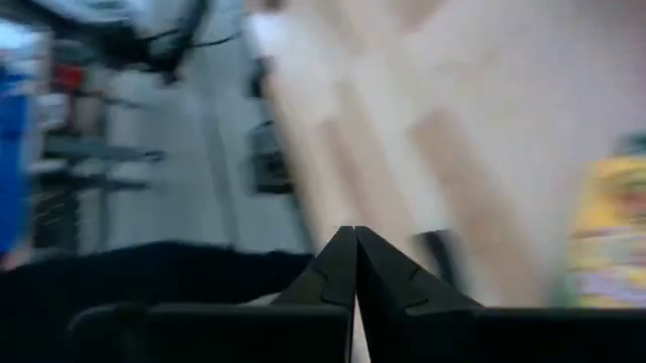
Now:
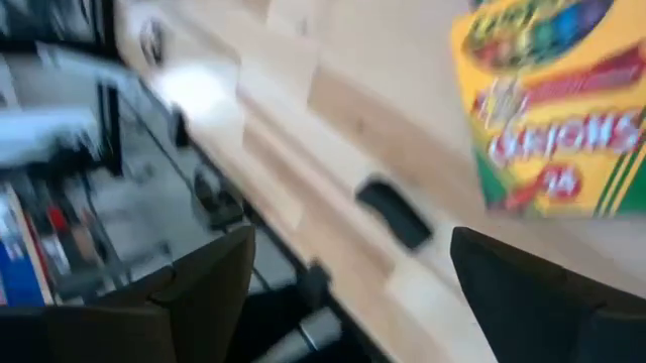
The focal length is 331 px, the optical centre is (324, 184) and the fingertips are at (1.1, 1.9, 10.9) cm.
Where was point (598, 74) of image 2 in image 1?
out of view
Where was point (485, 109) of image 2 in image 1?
[590, 242]
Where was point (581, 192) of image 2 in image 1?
out of view
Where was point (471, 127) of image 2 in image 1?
[563, 245]
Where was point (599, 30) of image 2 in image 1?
out of view
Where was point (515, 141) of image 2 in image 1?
[621, 287]
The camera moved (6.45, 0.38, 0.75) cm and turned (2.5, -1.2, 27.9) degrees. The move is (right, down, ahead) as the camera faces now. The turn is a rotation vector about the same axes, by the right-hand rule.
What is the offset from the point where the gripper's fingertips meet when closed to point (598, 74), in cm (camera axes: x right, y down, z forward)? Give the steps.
Match in image 1: out of view, so can't triangulate
Estimated depth: about 12.2 cm
Right of the camera = (x - centre x) * depth / focal length = (598 - 324) * 12.2 / 331 = 10.1 cm
Down from the camera = (y - centre y) * depth / focal length = (74 - 184) * 12.2 / 331 = -4.1 cm
Offset = (right, down, depth) - fingertips = (10.1, -4.1, 12.2) - (1.1, 1.9, 10.9) = (9.0, -6.0, 1.3) cm
Between the fingers? no
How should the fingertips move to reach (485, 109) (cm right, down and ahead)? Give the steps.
Match in image 1: (590, 242)
Lens distortion: small
With the camera's turn undone = (590, 242) rotated by (-2.5, 1.2, -27.9) degrees = (601, 122)
Parallax in x = 601 - 485 = 116 px
Pixels from centre = 601 - 324 = 277 px
Depth = (focal length * move right - pixels from centre * move ahead) / parallax = (331 * 6.45 - 277 * 0.75) / 116 = (2134.95 - 207.75) / 116 = 1927.2 / 116 = 16.6 cm
Right of the camera = (x - centre x) * depth / focal length = (485 - 324) * 16.6 / 331 = 8.1 cm
Down from the camera = (y - centre y) * depth / focal length = (109 - 184) * 16.6 / 331 = -3.8 cm
Offset = (right, down, depth) - fingertips = (8.1, -3.8, 16.6) - (1.1, 1.9, 10.9) = (7.0, -5.7, 5.7) cm
Between the fingers? no
